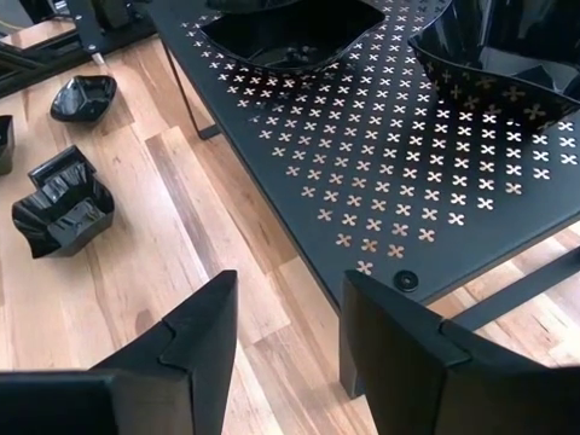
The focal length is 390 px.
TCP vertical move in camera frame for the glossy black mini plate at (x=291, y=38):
up
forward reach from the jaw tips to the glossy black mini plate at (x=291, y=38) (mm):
189
